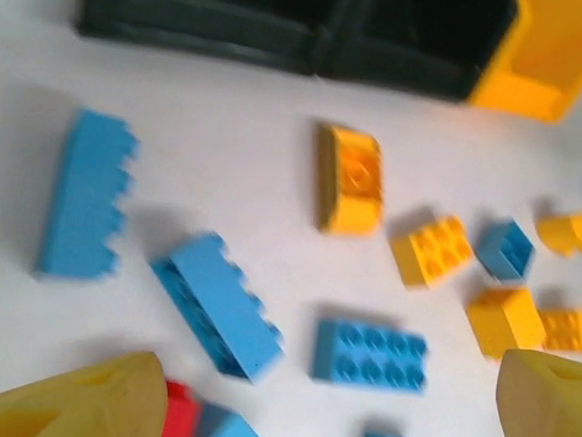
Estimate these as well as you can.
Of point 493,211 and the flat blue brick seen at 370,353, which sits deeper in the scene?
Point 493,211
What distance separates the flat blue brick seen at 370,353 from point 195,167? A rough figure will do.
13 centimetres
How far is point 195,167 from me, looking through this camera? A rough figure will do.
24 centimetres
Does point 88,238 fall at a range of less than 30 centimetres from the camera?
Yes
